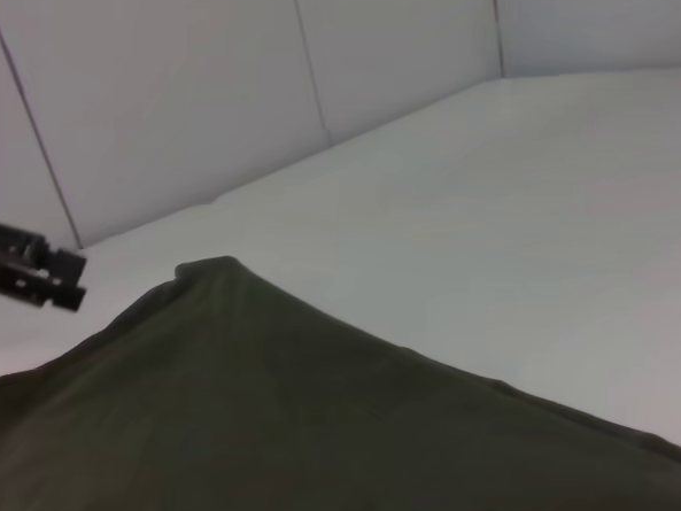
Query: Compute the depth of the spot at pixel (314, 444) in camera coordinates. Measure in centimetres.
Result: Roughly 36.2 centimetres.
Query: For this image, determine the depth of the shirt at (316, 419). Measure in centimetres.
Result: Roughly 38.3 centimetres.
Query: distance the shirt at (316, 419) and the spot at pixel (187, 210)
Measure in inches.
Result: Roughly 21.3 inches.
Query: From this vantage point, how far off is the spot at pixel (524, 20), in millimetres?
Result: Roughly 1120 millimetres.
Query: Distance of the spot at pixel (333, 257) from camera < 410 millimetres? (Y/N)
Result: N.
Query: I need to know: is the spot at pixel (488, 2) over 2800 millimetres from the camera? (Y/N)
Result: N.
